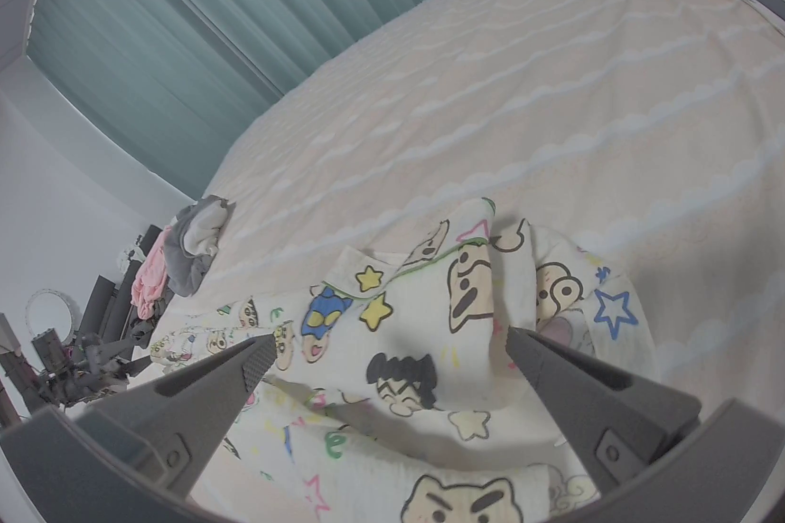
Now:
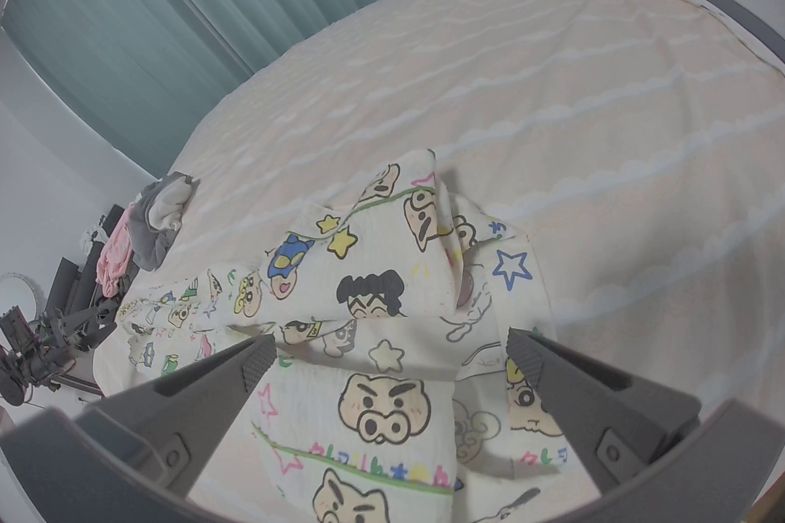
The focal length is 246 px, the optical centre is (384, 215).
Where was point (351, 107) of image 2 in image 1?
[396, 124]
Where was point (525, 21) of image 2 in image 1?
[572, 22]
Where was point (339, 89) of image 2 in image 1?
[379, 106]
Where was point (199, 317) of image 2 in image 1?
hidden
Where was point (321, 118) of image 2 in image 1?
[363, 137]
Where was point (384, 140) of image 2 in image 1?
[441, 159]
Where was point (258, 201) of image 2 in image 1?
[300, 229]
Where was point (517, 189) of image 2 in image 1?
[608, 214]
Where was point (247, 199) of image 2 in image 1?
[287, 225]
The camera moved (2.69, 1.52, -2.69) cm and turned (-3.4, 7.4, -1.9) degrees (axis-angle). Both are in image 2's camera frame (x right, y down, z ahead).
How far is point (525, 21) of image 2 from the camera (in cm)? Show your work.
In image 1: (572, 22)
Lens distortion: too large to triangulate
Depth by eye ≈ 26.9 cm
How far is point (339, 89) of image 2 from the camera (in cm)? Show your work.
In image 1: (379, 106)
Lens distortion: too large to triangulate
Depth by eye ≈ 38.3 cm
